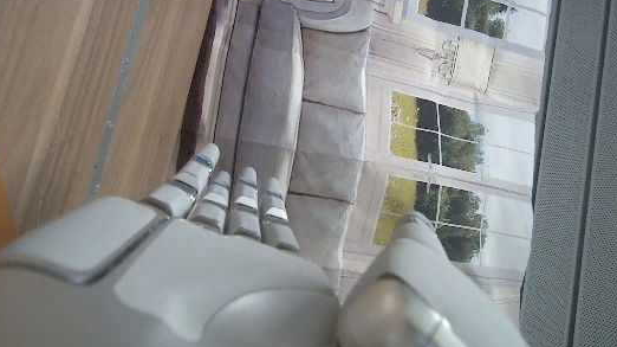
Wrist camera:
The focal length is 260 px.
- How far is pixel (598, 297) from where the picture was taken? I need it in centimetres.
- 102.6 cm
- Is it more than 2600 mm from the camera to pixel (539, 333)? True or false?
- false
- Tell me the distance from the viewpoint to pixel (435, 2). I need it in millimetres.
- 660 mm
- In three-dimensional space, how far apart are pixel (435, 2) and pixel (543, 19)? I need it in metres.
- 0.303 m
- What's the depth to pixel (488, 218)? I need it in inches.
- 25.2 in
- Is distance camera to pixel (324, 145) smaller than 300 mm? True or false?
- false
